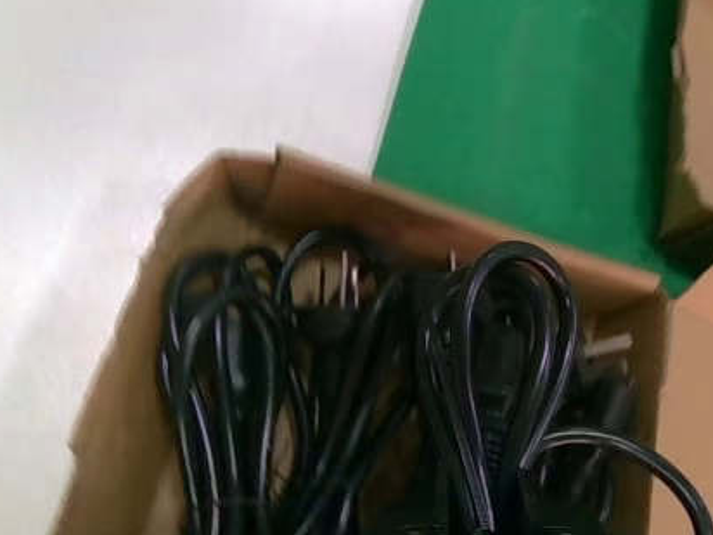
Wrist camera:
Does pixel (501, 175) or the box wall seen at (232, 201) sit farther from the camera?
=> pixel (501, 175)
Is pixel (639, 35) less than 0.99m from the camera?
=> yes
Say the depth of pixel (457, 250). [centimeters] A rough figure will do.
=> 30cm
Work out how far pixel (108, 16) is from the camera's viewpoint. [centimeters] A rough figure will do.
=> 33cm
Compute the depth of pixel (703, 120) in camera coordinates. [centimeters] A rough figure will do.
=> 40cm
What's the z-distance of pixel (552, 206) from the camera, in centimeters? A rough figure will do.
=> 36cm
